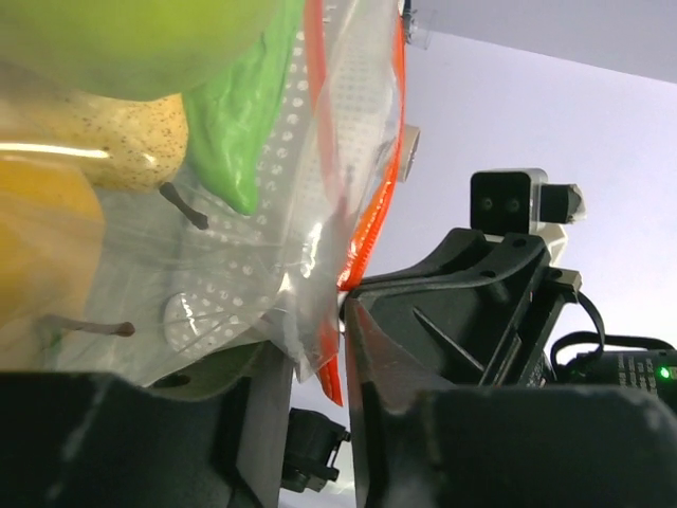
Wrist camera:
The z-distance from the camera to the point at x=30, y=415 is 3.1 cm.
Judging by eye, the point at x=262, y=395 is 9.3 cm from the camera.
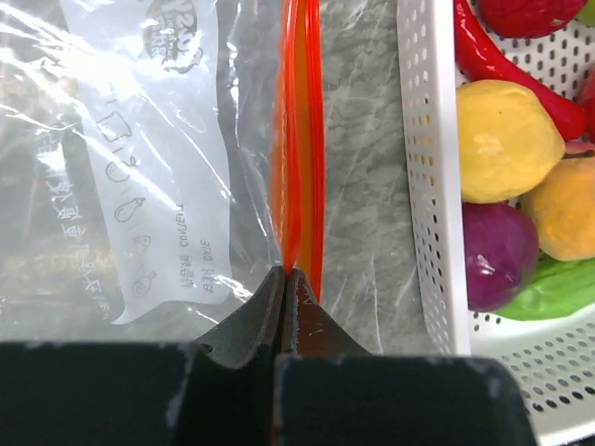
The z-distance from the camera to the point at x=23, y=60 is 21.4 cm.
Judging by eye, the point at x=337, y=165 is 26.9 cm from the camera.
